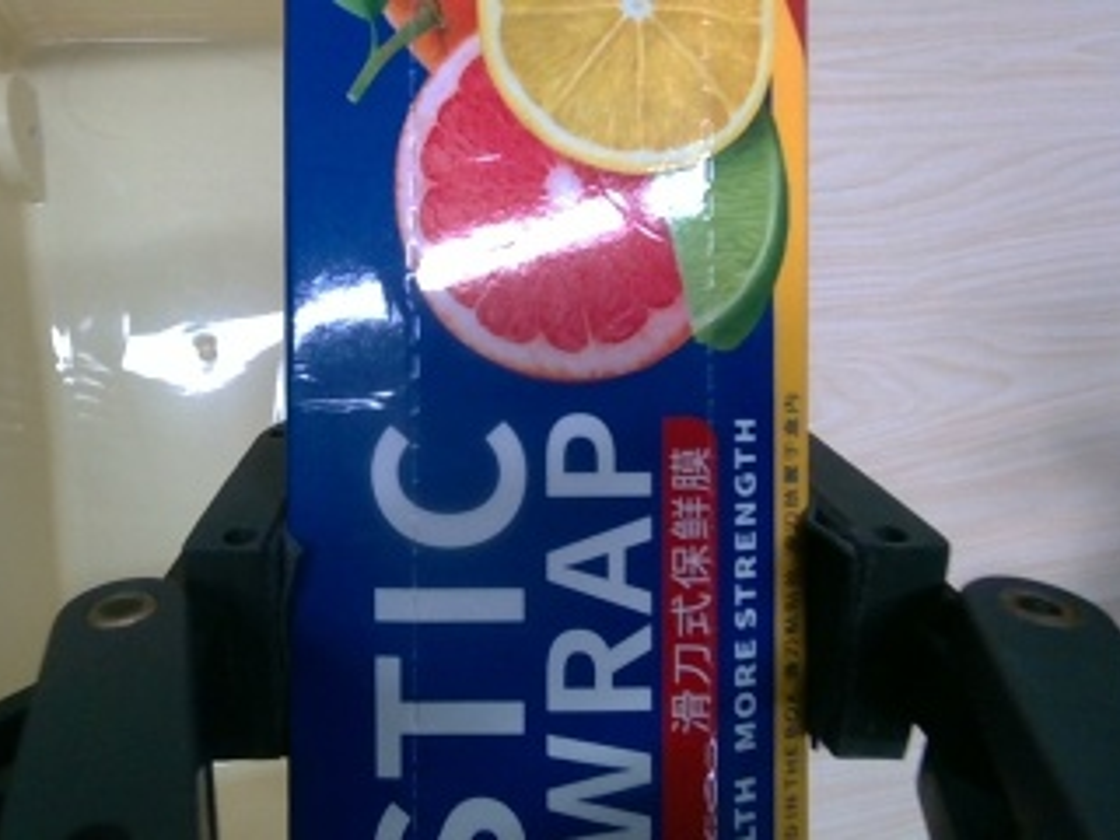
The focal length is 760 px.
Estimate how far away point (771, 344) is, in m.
0.080
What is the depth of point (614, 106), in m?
0.079
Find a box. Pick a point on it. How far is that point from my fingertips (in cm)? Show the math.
Where the fingertips would meet: pixel (516, 470), depth ≈ 11.4 cm
Box: pixel (547, 148), depth ≈ 7.9 cm
Ahead = object depth − fingertip depth = 7.9 − 11.4 = -3.5 cm
Right of the fingertips ≈ 0.0 cm
Down from the fingertips ≈ -3.6 cm
Distance = √(ahead² + right² + down²) = √((-3.5)² + 0.0² + (-3.6)²) = 5.0 cm
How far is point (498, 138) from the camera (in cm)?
7.9
